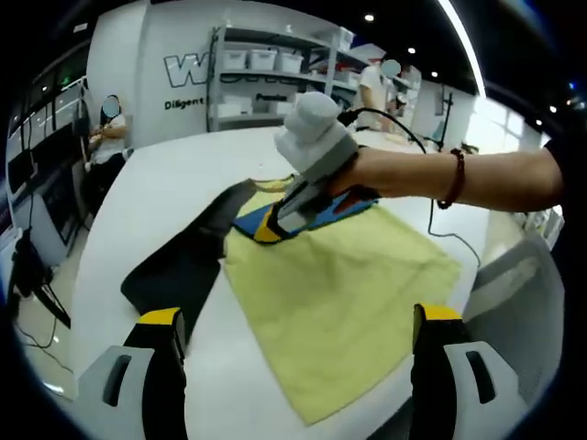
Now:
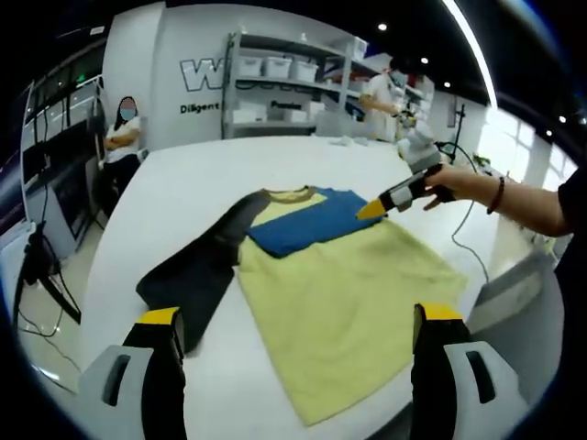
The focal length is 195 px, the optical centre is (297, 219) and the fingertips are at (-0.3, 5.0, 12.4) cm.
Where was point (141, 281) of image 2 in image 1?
[127, 279]
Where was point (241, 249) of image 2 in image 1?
[227, 241]
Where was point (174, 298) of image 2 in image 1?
[161, 294]
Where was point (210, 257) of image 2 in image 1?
[195, 250]
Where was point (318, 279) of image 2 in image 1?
[308, 268]
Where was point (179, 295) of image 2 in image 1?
[165, 291]
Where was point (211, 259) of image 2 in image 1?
[196, 252]
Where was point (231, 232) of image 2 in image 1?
[216, 223]
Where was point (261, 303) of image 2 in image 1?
[251, 296]
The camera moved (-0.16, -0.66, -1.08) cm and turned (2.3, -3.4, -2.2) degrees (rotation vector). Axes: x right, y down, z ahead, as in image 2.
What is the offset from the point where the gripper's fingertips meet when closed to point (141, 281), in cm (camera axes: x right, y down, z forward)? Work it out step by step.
In image 1: (127, 279)
Lens distortion: too large to triangulate
Depth by eye ≈ 17.5 cm
Right of the camera ≈ -19.4 cm
Down from the camera ≈ 7.8 cm
Offset = (right, down, depth) - fingertips = (-19.4, 7.8, 17.5) - (-0.3, 5.0, 12.4) = (-19.1, 2.8, 5.1) cm
Would the fingertips close on that exact spot? no
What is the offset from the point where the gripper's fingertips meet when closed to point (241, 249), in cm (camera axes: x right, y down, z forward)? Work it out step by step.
In image 1: (227, 241)
Lens distortion: small
With the camera's turn undone = (227, 241) rotated by (-2.3, 3.4, 2.2) degrees = (239, 246)
Parallax in y = 246 - 249 = -3 px, too small to triangulate
Depth by eye ≈ 29.2 cm
Right of the camera ≈ -8.7 cm
Down from the camera ≈ 4.7 cm
Offset = (right, down, depth) - fingertips = (-8.7, 4.7, 29.2) - (-0.3, 5.0, 12.4) = (-8.4, -0.3, 16.8) cm
Would the fingertips close on that exact spot? no
